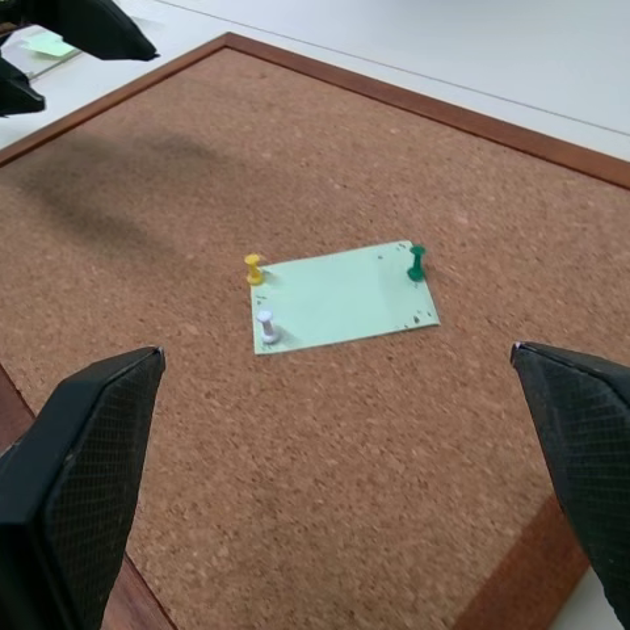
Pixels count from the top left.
### Toward which side of the frame must the pale green note be moved to get to the yellow pushpin at x=255, y=274? Say left or right. Format: JSON
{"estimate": "left"}

### In the picture, would the yellow pushpin at x=255, y=274 be moved right or left to get to the green pushpin at x=418, y=250? Format: JSON
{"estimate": "right"}

